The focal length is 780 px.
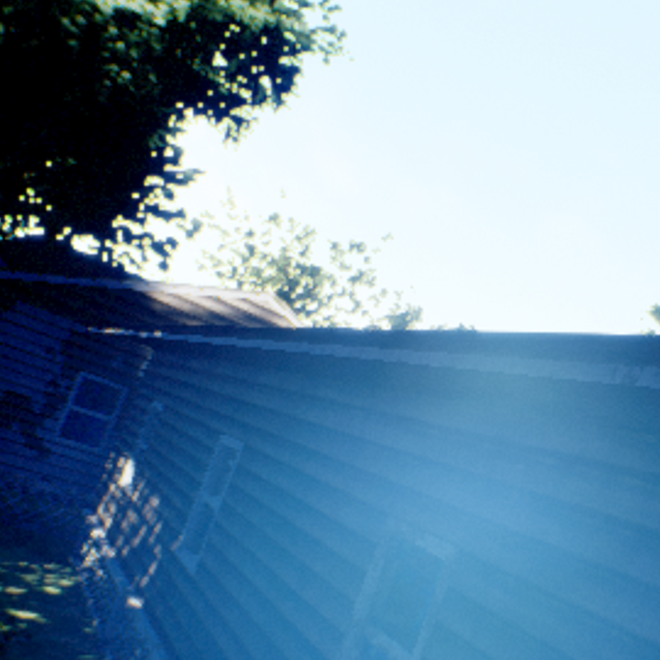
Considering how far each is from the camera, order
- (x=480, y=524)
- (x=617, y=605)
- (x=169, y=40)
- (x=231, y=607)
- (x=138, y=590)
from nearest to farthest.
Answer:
(x=617, y=605), (x=480, y=524), (x=231, y=607), (x=138, y=590), (x=169, y=40)

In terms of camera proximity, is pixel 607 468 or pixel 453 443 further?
pixel 453 443

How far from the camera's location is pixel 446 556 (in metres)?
4.79

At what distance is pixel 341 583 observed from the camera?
5.92 metres

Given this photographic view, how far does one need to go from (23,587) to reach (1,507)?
4.59 meters

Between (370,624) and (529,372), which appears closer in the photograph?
(529,372)

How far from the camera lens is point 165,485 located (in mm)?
11979

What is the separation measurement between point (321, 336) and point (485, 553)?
158 centimetres

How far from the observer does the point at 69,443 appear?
18.3m

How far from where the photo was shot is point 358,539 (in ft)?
19.5

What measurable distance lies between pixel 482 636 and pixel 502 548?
1.66 ft

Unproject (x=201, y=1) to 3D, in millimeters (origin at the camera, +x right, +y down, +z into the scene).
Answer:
(-4245, -11727, 32039)

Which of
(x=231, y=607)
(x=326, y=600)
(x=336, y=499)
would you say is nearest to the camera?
(x=326, y=600)

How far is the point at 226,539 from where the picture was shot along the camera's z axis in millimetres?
8680

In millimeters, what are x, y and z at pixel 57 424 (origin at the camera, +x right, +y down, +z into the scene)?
(-5622, 2158, 18218)

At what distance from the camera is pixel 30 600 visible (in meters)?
13.2

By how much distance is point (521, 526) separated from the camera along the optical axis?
13.9 feet

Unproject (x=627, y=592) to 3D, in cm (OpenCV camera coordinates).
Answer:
(137, 122, 334)

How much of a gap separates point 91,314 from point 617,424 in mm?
16068

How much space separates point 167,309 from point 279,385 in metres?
10.4

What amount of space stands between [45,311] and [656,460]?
16.4m

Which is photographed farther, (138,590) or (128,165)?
(128,165)

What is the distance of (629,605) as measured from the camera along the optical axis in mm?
3294
